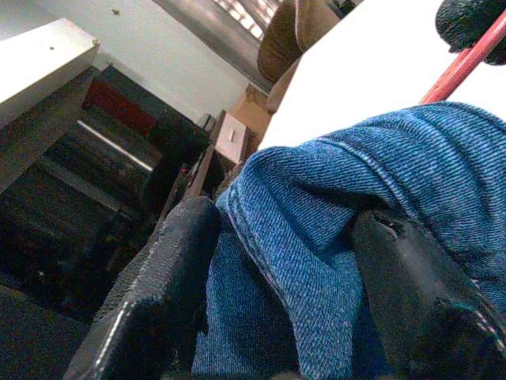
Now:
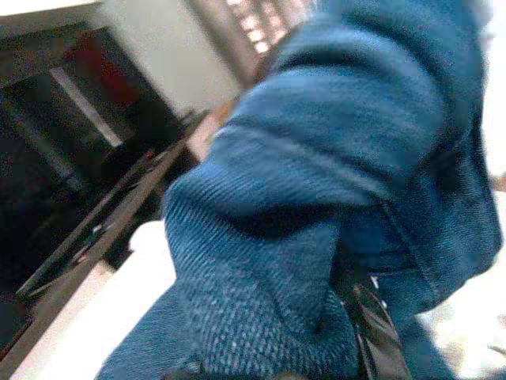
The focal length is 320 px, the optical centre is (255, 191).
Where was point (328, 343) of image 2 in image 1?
on the gripper
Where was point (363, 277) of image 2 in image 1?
on the gripper
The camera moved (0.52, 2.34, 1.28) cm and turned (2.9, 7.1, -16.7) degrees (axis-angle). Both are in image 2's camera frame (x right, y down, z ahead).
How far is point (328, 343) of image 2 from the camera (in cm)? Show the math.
Same point in image 1: it moves with the camera, so can't triangulate
Depth by eye ≈ 6.0 cm
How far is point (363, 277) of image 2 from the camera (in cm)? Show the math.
Same point in image 1: it moves with the camera, so can't triangulate
Depth by eye ≈ 7.6 cm
